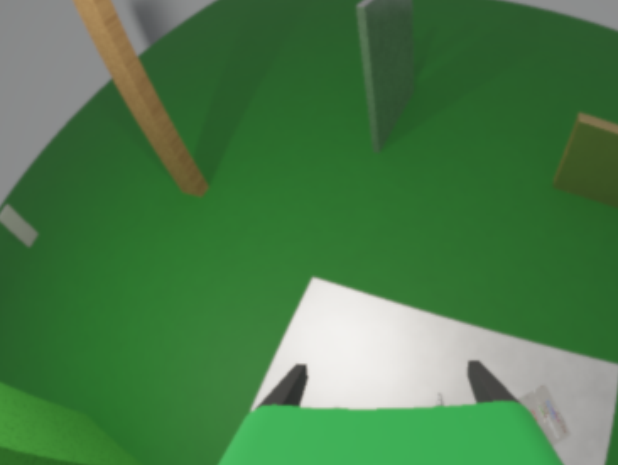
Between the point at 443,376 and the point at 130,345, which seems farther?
the point at 130,345

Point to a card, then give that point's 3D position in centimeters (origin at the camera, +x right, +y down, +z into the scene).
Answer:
[546,413], at (31.3, 24.7, 37.9)

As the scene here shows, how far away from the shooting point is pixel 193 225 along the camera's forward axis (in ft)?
6.749

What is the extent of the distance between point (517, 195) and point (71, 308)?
2669mm

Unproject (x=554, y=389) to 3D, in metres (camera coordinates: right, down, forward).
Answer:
(0.334, 0.219, 0.393)

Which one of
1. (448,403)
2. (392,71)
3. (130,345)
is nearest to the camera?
(448,403)

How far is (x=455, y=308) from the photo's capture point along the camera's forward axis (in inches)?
55.56

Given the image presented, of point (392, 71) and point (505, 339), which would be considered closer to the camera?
point (505, 339)

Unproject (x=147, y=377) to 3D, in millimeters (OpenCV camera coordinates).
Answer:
(-809, 665, 1577)

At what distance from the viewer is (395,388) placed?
0.463 m

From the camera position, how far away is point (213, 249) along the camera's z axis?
6.283ft

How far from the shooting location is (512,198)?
5.432 ft

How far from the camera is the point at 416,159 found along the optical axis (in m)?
1.950

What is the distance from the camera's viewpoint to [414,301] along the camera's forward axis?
147.7 centimetres

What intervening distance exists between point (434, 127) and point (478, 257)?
94.5 centimetres

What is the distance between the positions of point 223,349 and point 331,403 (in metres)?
1.204

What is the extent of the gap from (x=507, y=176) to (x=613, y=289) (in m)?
0.824

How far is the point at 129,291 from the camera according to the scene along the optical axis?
190.8 centimetres
